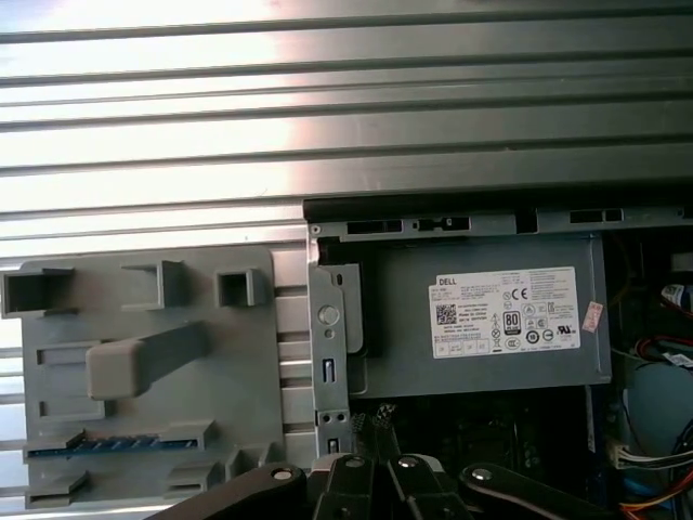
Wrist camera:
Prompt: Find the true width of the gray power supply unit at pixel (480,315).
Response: The width across the gray power supply unit at pixel (480,315) works out to 77mm.

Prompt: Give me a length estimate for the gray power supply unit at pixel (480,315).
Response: The length of the gray power supply unit at pixel (480,315) is about 111mm.

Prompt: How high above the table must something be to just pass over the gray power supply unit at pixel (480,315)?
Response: The top of the gray power supply unit at pixel (480,315) is 159mm above the table.

